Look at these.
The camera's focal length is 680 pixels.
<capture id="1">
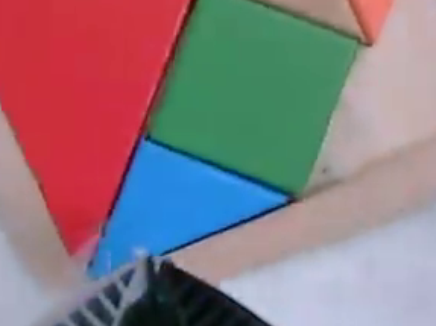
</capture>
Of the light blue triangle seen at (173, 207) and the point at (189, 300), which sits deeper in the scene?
light blue triangle seen at (173, 207)
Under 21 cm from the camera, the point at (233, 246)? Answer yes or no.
yes
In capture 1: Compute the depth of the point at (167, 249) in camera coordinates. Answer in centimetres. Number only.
15.0
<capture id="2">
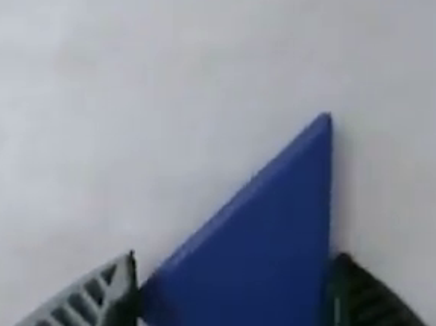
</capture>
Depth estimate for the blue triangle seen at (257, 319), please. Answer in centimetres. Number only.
11.7
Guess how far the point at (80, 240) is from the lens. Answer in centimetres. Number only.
12.3
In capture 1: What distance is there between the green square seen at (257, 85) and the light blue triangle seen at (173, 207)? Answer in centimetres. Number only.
3.2
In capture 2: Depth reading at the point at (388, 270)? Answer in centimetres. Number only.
12.0
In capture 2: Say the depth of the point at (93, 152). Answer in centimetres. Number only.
12.0
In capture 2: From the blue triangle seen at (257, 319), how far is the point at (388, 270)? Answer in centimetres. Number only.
2.4
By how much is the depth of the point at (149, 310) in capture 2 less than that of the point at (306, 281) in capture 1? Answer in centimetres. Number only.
4.3
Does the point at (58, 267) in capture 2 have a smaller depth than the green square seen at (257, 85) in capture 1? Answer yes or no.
yes
